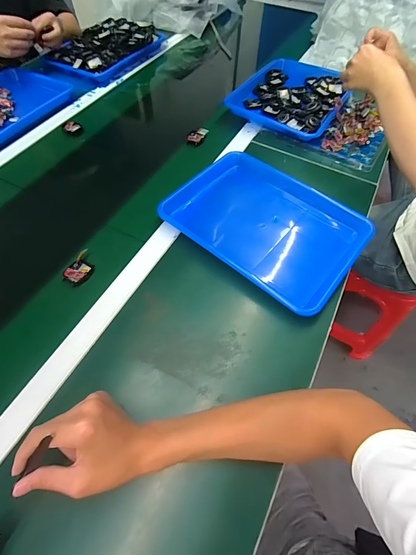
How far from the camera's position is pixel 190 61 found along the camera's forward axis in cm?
108.0

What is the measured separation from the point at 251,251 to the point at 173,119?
6.555ft

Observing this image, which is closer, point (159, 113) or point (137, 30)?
point (137, 30)

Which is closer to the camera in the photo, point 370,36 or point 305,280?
point 305,280

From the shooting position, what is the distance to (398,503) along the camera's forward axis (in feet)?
0.69

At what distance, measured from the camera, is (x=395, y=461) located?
235 mm

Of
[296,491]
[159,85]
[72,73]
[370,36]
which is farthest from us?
[159,85]

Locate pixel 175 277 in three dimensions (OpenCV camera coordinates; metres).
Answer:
(-0.054, 0.000, 0.479)

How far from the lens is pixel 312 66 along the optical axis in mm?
824

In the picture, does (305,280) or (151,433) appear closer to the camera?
(151,433)

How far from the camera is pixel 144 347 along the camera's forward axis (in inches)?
16.19

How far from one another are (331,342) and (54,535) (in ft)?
3.38

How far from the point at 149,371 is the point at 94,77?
32.40 inches

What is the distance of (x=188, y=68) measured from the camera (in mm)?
1099

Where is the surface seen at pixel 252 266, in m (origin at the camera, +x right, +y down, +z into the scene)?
(0.073, -0.018, 0.473)

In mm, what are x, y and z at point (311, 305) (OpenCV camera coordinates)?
(156, 42, 435)

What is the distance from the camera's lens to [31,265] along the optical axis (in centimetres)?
74.5

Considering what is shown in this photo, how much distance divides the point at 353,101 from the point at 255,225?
496mm

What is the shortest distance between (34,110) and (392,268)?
0.97 meters

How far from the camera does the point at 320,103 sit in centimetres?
70.9

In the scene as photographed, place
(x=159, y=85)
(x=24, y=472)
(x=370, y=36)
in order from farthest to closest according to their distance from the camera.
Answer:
1. (x=159, y=85)
2. (x=370, y=36)
3. (x=24, y=472)

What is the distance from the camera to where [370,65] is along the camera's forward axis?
528 mm

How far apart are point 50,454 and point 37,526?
73mm
